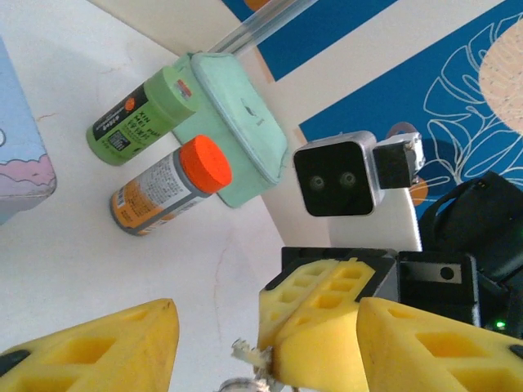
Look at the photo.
Does the gripper overshoot the orange-capped bottle at (x=168, y=188) with its fingertips when it advances 100 millimeters in its pointing direction?
1. Yes
2. No
2
If the goal is to move the gripper toward the green bottle at (x=151, y=114), is the correct sideways direction left or right?
1. right
2. left
2
Does the orange-capped bottle at (x=168, y=188) have to be pushed rightward to align with the gripper, assuming the gripper remains in place?
1. No
2. Yes
2
Select up or down. In the frame, which way is the orange-capped bottle at (x=168, y=188) from the green bottle at (x=151, y=114)?
1. down
2. up
1
